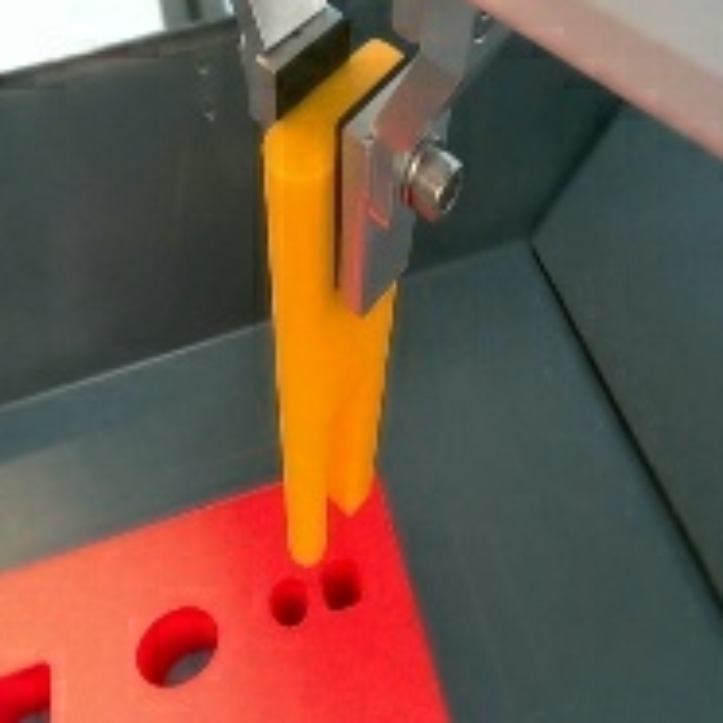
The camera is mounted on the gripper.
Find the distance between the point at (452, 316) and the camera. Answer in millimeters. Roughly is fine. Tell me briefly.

Estimated at 425 mm.

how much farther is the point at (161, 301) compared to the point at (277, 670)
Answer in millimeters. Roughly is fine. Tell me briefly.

Roughly 115 mm.

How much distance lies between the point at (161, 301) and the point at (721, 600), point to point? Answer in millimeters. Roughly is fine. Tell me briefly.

It's about 346 mm.

